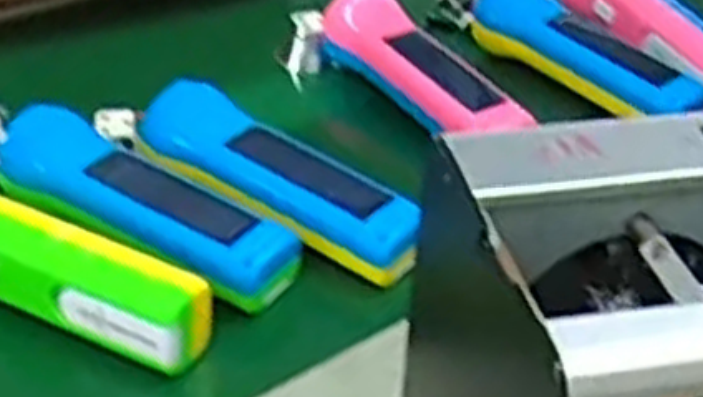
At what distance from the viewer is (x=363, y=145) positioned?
0.729m

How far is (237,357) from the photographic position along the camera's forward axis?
0.556m

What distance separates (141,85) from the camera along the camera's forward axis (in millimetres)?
799

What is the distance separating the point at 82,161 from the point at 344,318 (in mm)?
148

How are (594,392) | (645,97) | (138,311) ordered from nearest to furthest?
(594,392)
(138,311)
(645,97)

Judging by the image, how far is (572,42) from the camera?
69.1 cm

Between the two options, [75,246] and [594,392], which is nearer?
[594,392]

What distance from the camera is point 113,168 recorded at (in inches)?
22.13

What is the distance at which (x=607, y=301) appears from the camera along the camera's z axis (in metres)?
0.407

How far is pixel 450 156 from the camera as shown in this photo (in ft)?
1.223

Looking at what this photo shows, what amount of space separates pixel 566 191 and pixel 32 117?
317 mm

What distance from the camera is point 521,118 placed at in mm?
639

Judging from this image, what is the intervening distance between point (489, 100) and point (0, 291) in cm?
29.3

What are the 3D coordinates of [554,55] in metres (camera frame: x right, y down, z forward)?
(0.124, -0.087, 0.703)

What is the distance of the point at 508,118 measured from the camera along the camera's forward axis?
640mm

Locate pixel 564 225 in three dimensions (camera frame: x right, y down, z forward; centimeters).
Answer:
(6.9, 0.9, 37.3)

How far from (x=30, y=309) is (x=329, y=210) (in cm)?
14.5

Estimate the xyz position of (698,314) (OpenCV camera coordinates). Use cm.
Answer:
(9.5, 3.2, 31.4)

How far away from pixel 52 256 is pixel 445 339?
0.597ft

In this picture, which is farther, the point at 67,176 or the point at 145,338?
the point at 67,176

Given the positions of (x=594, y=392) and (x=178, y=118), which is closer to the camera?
(x=594, y=392)

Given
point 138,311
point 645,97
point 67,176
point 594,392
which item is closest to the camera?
point 594,392

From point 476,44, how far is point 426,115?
4.92 inches
